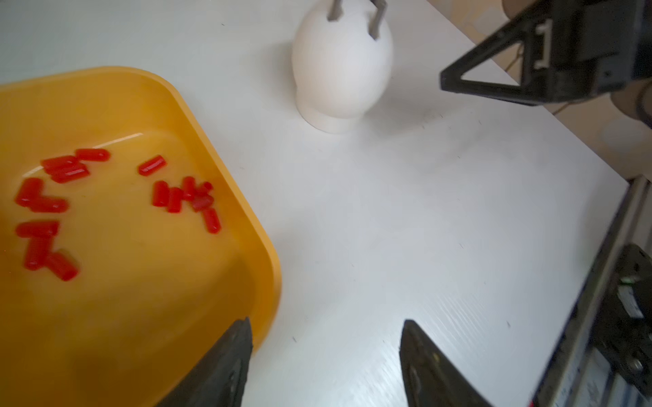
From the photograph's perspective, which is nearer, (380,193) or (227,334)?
(227,334)

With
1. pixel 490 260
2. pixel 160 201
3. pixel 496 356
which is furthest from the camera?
pixel 490 260

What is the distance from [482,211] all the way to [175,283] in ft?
1.191

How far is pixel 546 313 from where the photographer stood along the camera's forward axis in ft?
0.875

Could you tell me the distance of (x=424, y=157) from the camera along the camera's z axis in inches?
12.79

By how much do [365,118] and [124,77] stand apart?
10.55 inches

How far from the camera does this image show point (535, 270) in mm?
289

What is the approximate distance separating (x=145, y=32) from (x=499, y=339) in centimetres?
55.2

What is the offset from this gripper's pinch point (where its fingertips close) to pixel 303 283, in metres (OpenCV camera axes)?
(-0.021, 0.022, 0.123)

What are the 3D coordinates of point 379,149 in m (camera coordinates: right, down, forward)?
(0.074, -0.068, 0.311)

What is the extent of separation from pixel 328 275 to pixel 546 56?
23.9 cm

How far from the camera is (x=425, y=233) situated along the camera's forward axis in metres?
0.273

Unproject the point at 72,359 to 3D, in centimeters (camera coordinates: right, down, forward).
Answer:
(-17.9, 10.4, 16.0)

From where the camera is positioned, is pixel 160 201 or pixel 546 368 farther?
pixel 546 368

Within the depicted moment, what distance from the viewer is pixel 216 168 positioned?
185 mm

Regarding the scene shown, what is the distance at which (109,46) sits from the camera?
278mm

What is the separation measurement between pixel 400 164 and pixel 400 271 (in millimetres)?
136

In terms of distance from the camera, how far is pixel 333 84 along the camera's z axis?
241mm

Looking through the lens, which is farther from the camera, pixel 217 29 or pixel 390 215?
pixel 217 29

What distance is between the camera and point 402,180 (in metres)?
0.298

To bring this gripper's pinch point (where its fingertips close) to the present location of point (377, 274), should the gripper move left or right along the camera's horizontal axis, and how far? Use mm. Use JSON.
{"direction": "right", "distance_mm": 54}

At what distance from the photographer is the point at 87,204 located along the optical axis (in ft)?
0.657

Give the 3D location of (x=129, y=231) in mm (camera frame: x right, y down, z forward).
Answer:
(-173, 24, 200)

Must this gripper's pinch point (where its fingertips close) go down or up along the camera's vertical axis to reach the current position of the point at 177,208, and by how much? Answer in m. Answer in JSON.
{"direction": "up", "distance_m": 0.045}

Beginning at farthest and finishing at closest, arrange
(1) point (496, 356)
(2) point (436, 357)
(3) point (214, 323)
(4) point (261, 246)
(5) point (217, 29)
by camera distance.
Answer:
(5) point (217, 29), (1) point (496, 356), (3) point (214, 323), (4) point (261, 246), (2) point (436, 357)

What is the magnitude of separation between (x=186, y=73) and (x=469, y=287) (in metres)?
0.419

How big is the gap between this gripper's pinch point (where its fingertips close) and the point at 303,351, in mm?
124
